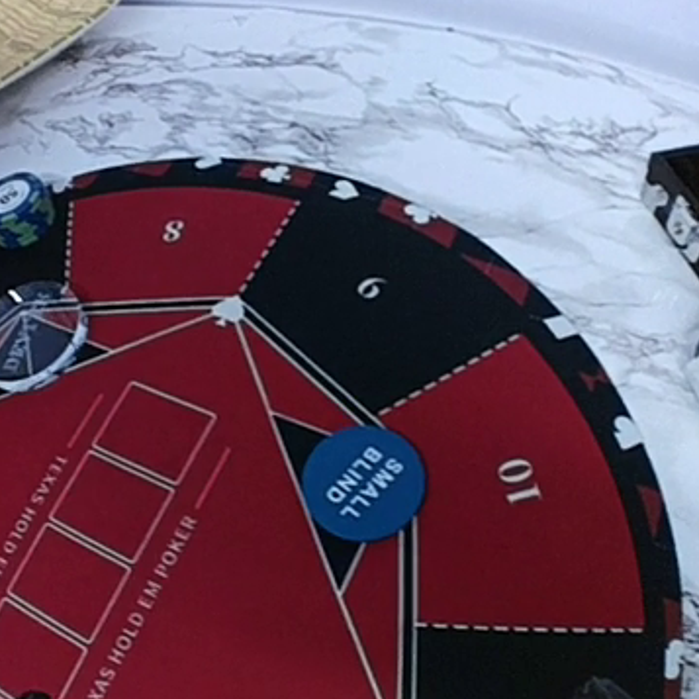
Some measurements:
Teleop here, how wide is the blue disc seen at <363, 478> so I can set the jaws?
1.9 in
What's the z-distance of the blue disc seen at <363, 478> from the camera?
10.4 in
